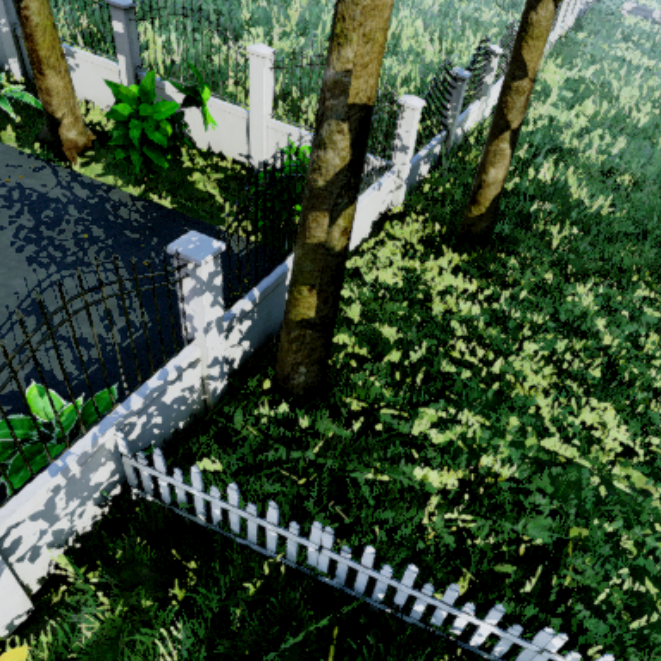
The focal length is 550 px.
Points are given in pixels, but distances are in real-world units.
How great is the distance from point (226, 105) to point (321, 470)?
9.15m

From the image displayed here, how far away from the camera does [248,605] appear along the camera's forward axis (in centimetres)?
588

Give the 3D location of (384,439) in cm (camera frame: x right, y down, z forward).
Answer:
(81, 159, 776)

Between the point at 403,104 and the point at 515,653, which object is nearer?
the point at 515,653

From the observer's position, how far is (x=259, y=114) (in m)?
12.7

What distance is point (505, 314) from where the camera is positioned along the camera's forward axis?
9.70m

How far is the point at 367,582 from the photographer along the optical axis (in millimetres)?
5732

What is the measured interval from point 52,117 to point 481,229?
895cm

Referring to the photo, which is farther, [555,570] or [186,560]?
[555,570]

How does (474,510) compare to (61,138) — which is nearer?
(474,510)

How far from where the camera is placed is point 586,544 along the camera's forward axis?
21.5ft

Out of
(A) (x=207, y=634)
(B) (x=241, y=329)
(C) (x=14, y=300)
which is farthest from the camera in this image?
(C) (x=14, y=300)

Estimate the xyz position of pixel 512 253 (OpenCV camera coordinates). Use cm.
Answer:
(382, -156, 1122)

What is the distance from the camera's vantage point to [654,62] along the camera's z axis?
91.6ft

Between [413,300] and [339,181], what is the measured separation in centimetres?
409

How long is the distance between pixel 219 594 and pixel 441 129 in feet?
38.3

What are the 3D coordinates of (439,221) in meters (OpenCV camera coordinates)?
(2.44, -2.32, 12.02)

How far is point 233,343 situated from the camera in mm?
7896

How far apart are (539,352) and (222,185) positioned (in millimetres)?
7833

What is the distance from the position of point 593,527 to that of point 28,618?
6315mm

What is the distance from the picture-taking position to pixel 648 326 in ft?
32.6

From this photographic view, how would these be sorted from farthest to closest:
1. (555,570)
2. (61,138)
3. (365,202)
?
(61,138)
(365,202)
(555,570)

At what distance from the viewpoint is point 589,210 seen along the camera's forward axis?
13513mm
